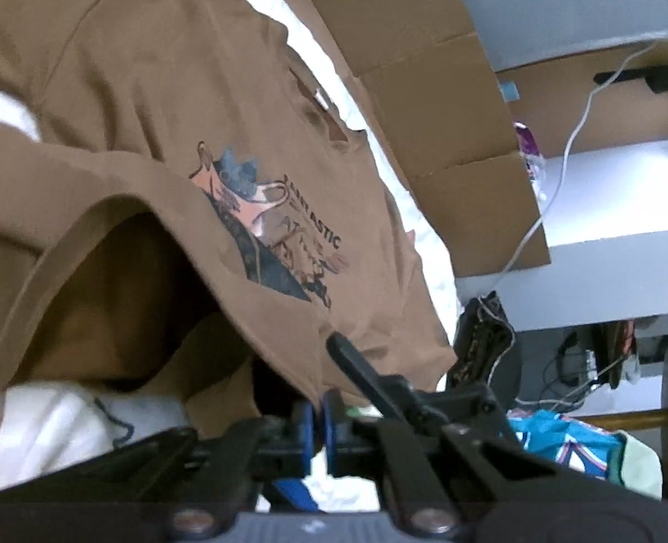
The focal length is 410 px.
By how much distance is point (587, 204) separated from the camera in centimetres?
75.3

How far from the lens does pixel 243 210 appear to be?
340 millimetres

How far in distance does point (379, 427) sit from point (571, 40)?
0.74 metres

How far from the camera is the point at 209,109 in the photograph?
32.0cm

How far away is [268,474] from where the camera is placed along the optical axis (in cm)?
9.5

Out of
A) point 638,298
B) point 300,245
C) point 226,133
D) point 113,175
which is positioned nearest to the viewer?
point 113,175

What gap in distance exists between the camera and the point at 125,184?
18.7 cm

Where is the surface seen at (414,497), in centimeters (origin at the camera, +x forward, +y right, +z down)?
(6.6, 1.5, 4.1)

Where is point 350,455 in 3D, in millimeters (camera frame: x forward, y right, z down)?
(99, 5, 48)

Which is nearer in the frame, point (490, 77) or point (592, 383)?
point (490, 77)

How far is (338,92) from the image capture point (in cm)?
53.2

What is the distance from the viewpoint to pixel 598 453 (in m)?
0.64

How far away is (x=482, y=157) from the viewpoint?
2.225 ft

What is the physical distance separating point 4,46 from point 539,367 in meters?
1.28

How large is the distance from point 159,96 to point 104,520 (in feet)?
0.98

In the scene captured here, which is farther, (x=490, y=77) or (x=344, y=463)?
(x=490, y=77)

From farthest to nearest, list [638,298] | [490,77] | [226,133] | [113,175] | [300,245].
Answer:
[638,298] > [490,77] > [300,245] > [226,133] > [113,175]

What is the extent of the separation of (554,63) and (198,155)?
2.729 ft

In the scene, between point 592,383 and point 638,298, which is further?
point 592,383

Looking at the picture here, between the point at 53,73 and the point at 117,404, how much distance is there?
0.21m

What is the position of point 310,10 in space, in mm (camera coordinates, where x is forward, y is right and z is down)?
(573, -33, -427)

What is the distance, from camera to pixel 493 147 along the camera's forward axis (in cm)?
65.7

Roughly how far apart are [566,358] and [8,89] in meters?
1.31
